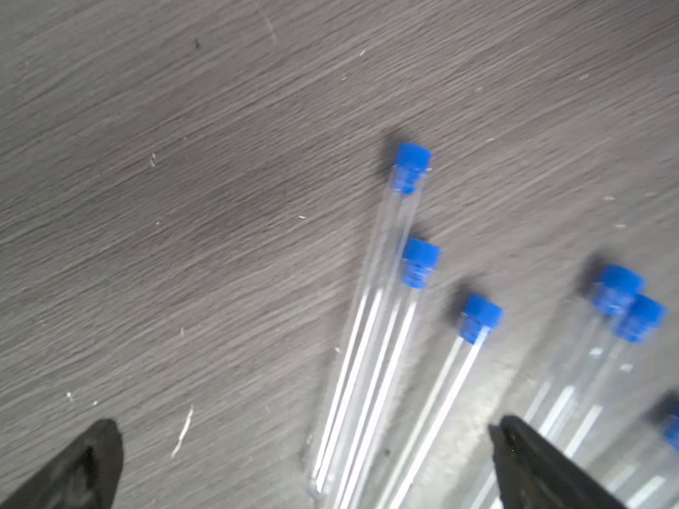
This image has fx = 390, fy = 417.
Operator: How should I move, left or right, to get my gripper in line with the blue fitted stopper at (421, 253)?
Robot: right
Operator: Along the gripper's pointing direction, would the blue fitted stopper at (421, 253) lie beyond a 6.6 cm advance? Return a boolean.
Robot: true
